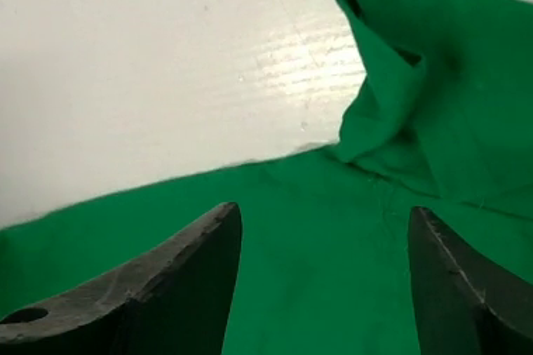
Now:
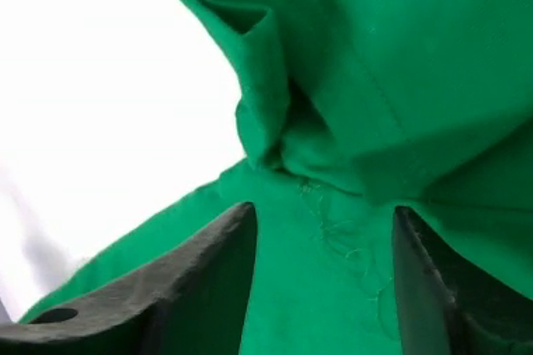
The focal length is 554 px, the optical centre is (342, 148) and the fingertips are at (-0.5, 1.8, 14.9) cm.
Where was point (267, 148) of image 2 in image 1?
[372, 148]
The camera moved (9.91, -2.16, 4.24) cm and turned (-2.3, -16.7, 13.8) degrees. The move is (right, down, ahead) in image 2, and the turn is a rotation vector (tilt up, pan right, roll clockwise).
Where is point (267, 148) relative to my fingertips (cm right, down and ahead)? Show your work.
Same point in image 1: (372, 148)
Lens distortion: small
With the camera's turn undone = (372, 148) rotated by (2.3, 16.7, -13.8) degrees = (536, 97)
Shift in x = 536 - 267 = 269 px
Pixels from centre = 536 - 342 = 194 px
Depth = (focal length · move right - pixels from centre · move ahead) / shift = (554 · 9.91 - 194 · 4.24) / 269 = (5490.14 - 822.56) / 269 = 4667.58 / 269 = 17.4 cm
Right of the camera = (x - centre x) · depth / focal length = (267 - 342) · 17.4 / 554 = -2.4 cm
Down from the camera = (y - centre y) · depth / focal length = (148 - 148) · 17.4 / 554 = 0.0 cm
Offset = (right, down, depth) - fingertips = (-2.4, 0.0, 17.4) - (-0.5, 1.8, 14.9) = (-1.9, -1.8, 2.5) cm
If I closed now, would that point be between the fingertips? no
